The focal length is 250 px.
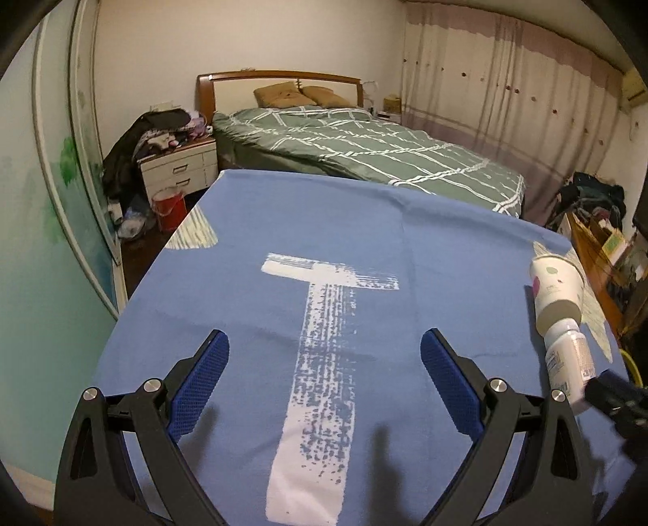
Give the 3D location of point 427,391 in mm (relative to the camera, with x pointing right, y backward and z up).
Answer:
(69, -137, -81)

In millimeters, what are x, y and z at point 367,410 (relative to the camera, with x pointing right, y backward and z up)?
(27, -128, -85)

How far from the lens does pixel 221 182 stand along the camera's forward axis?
0.962 ft

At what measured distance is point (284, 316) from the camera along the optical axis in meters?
0.176

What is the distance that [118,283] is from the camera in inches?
40.82

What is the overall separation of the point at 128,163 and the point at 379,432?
1888 millimetres

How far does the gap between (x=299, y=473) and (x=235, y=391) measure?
0.061 m

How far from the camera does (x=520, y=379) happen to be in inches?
5.40

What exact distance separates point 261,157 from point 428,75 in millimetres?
2668

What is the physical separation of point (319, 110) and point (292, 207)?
1969mm

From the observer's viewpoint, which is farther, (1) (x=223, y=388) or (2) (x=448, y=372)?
(1) (x=223, y=388)

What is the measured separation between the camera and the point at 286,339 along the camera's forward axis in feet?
0.530

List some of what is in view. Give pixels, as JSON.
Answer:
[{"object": "bottle", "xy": [567, 368]}]

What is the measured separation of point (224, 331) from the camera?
161 mm

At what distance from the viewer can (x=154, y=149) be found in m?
1.243

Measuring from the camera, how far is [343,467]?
101mm

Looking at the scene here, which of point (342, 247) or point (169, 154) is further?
point (169, 154)

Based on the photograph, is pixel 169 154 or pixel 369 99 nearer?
pixel 169 154
